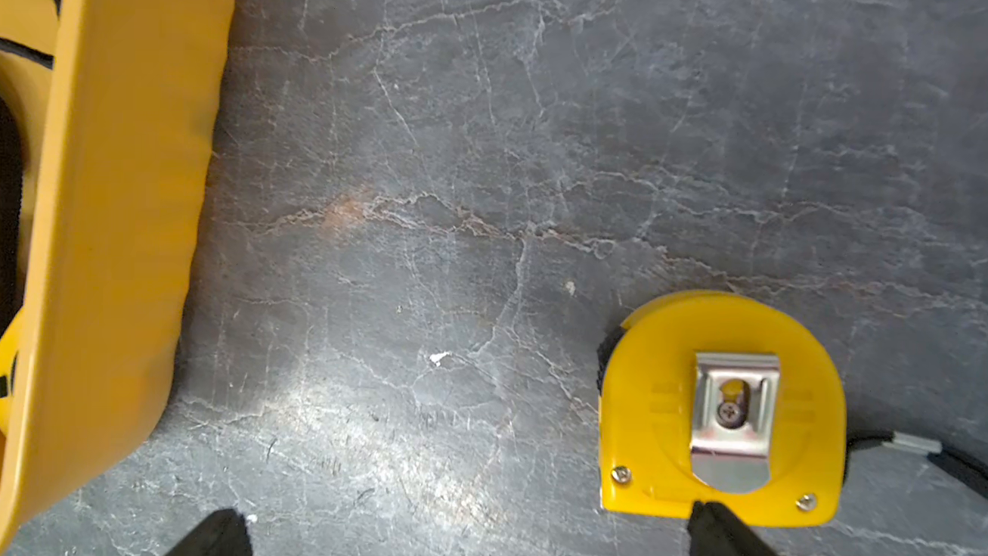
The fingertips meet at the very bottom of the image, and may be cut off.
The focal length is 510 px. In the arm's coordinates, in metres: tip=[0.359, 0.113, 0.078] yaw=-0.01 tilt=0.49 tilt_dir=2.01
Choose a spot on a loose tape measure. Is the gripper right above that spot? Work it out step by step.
Loose tape measure: pixel (644, 426)
Where the gripper would land: (515, 424)
Gap right in the picture ≈ 0.037 m
Gap up in the picture ≈ 0.010 m
Picture right, in the arm's axes = (cos(yaw), sin(yaw)) = (cos(-0.01), sin(-0.01)) = (1.000, -0.010)
Picture up, in the arm's axes = (-sin(yaw), cos(yaw)) = (0.010, 1.000)
Move = gap right × picture right + gap up × picture up = 0.037 × (1.000, -0.010) + 0.010 × (0.010, 1.000) = (0.037, 0.010) m
Goal = tip + move = (0.359, 0.113) + (0.037, 0.010) = (0.396, 0.123) m
Distance to move = √(0.037² + 0.010²) = 0.038 m
Lined up (within 0.02 m)? 0.038 ≥ 0.02, so no
